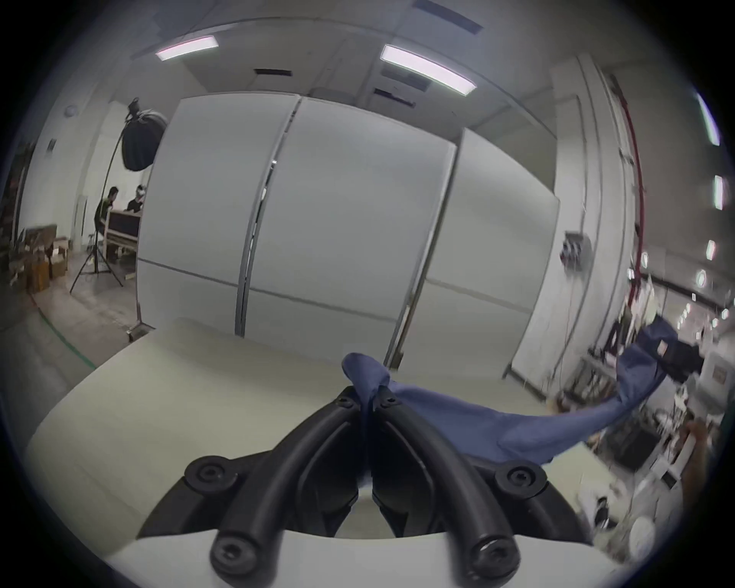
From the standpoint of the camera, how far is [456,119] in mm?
4710

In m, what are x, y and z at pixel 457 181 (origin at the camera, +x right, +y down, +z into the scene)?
(0.563, -0.714, 1.181)

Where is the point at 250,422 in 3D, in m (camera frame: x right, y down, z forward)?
(-0.320, 0.349, 0.473)

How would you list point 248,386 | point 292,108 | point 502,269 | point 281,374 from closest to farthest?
point 248,386 < point 281,374 < point 292,108 < point 502,269

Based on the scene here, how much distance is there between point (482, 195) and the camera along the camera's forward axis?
123.0 centimetres

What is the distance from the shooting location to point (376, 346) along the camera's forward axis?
4.567ft

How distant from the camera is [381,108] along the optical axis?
516.0cm

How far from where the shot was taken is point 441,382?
0.989 m

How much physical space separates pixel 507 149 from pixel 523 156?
0.621m

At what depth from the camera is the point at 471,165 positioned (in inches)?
45.91

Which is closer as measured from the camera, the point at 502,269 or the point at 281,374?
the point at 281,374

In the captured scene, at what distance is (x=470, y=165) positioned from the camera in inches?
45.79

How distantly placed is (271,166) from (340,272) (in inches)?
29.22

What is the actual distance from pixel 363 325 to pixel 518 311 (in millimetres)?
1303

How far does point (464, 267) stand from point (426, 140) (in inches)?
33.63

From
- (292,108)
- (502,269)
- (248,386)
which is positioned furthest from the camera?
(502,269)

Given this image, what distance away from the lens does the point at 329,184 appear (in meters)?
1.095

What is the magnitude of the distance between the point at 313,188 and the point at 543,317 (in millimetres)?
2582

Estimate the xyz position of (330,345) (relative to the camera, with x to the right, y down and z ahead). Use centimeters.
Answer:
(-23.4, 32.3, 134.2)

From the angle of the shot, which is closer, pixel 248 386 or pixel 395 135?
pixel 248 386

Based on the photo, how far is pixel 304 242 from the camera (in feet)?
3.799

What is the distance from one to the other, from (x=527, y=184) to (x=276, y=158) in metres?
1.791

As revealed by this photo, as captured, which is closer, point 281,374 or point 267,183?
point 281,374
